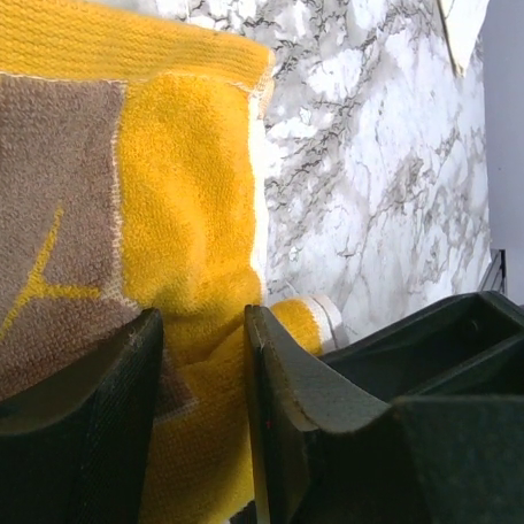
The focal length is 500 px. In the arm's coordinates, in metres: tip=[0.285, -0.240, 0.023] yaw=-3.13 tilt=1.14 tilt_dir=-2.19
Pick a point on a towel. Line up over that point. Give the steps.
Towel: pixel (79, 216)
Spot straight below the gripper: (199, 316)
Offset right in the image ~ -0.038 m
Offset up in the image ~ 0.029 m
Image right, in the arm's axes = (cos(yaw), sin(yaw)) = (cos(-3.13), sin(-3.13)) = (-1.000, -0.012)
Image up, in the arm's axes = (-sin(yaw), cos(yaw)) = (0.012, -1.000)
Move = offset right * image right + offset up * image up = -0.038 * (-1.000, -0.012) + 0.029 * (0.012, -1.000) = (0.038, -0.029) m
New position = tip + move = (0.285, -0.240) + (0.038, -0.029) = (0.323, -0.269) m
Distance to move = sqrt(0.038**2 + (-0.029)**2) = 0.048 m
Lined up already (within 0.02 m)? 0.048 >= 0.02, so no
